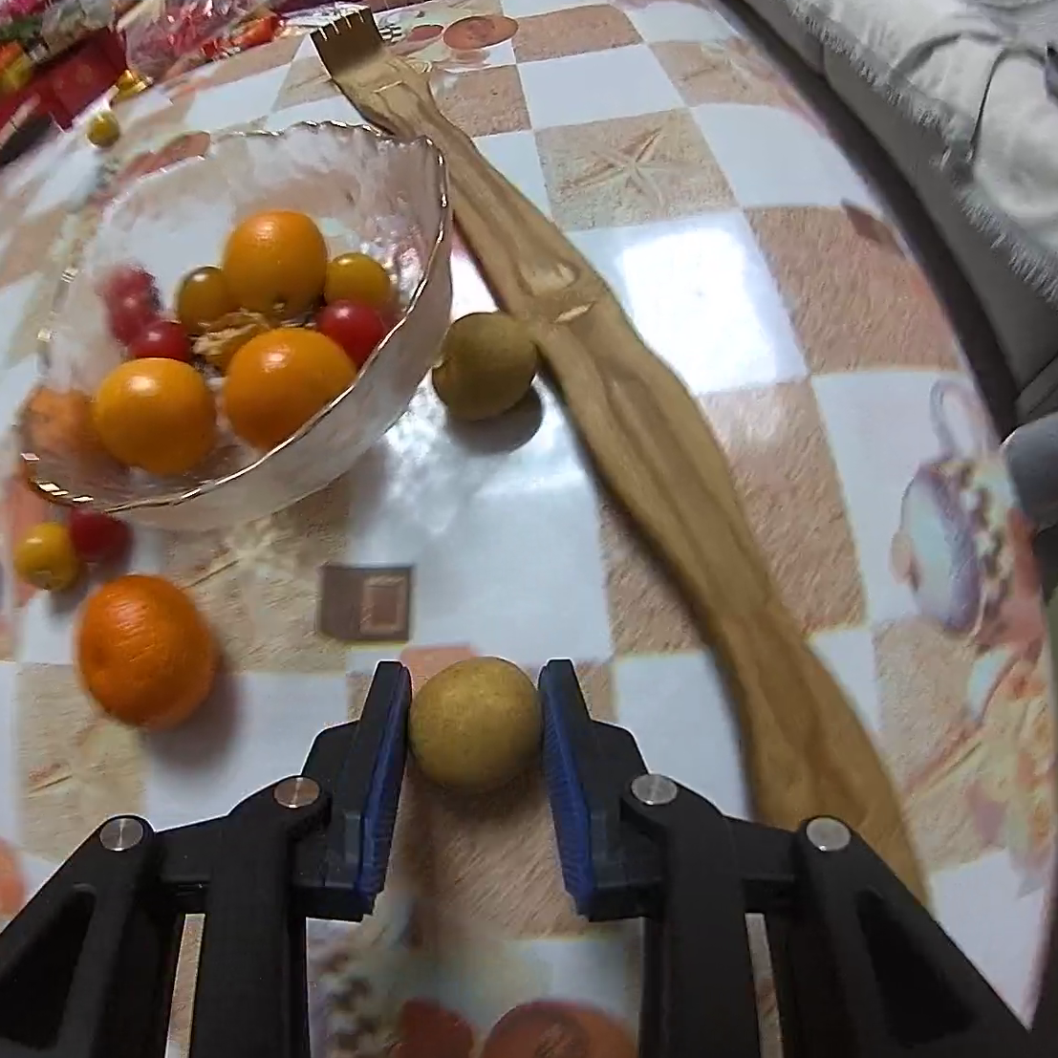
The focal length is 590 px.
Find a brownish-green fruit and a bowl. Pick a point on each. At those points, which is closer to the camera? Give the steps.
Brownish-green fruit: pixel (487, 361), depth ≈ 13.6 cm
Bowl: pixel (377, 193), depth ≈ 15.8 cm
Compare the depths: 13.6 < 15.8
Closer to the camera: brownish-green fruit
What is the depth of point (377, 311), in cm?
15.1
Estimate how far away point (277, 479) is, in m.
0.114
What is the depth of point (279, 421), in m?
0.129
